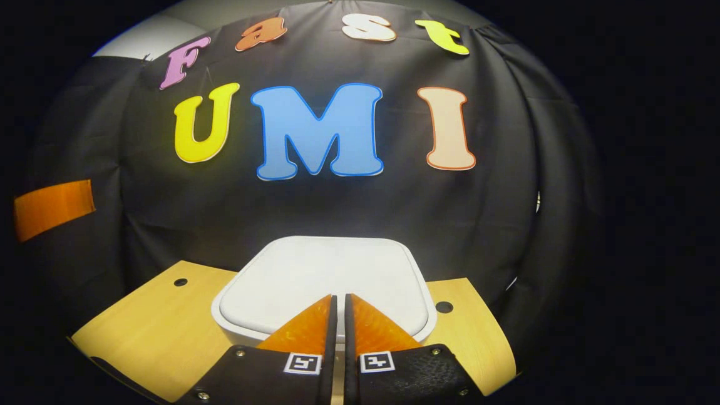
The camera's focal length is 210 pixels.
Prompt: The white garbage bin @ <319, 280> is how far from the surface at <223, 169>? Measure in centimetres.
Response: 46.7 cm

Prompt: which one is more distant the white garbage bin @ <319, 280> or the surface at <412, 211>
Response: the surface at <412, 211>

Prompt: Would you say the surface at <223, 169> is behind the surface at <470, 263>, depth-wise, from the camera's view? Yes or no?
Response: no

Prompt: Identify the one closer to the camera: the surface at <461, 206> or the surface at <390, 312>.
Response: the surface at <390, 312>

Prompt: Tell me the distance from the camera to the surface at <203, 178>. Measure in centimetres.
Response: 44.4 cm

